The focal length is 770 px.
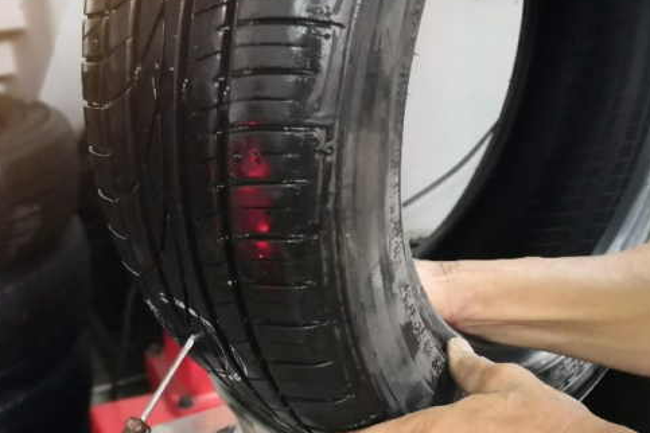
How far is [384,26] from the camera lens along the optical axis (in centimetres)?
43

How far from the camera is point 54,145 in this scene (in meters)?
1.06

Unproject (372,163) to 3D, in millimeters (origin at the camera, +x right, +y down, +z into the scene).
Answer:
(27, -31, 454)

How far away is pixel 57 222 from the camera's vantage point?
3.46 ft

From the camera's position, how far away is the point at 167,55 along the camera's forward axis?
0.45 m

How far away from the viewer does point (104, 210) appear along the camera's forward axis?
54cm

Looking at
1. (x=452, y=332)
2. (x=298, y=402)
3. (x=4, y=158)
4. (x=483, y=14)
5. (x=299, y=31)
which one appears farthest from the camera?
(x=483, y=14)

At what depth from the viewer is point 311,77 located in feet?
1.38

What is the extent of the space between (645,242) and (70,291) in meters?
0.75

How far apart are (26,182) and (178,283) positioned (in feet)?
1.85

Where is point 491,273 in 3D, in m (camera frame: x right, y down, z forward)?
(0.16, 0.05, 0.74)

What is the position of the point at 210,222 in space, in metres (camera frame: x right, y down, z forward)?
(-0.07, 0.00, 0.46)

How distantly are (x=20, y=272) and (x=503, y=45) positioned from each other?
831 mm

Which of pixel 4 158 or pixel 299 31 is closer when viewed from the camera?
pixel 299 31

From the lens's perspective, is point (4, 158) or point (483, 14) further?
point (483, 14)

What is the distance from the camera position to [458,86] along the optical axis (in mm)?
1296

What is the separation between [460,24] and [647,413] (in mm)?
672

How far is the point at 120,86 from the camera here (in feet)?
1.55

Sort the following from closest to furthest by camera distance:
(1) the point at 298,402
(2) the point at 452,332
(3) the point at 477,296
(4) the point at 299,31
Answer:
(4) the point at 299,31
(1) the point at 298,402
(2) the point at 452,332
(3) the point at 477,296

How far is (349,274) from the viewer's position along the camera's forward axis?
0.46m

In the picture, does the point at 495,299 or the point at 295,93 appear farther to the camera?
the point at 495,299

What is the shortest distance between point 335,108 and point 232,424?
50 cm

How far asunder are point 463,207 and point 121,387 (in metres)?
0.92
